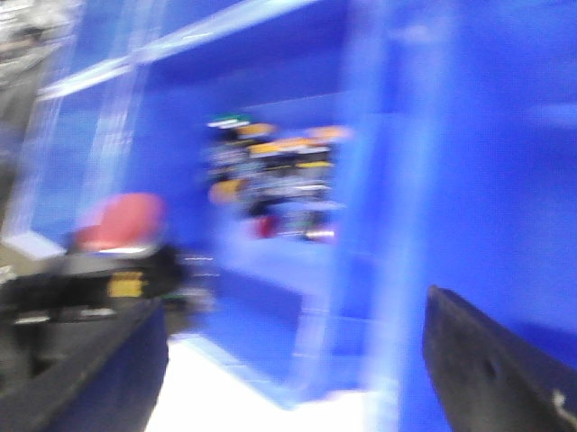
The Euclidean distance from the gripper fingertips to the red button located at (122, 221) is 14.0 centimeters.
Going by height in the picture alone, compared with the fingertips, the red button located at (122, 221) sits higher.
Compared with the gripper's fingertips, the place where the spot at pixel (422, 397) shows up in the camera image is lower.
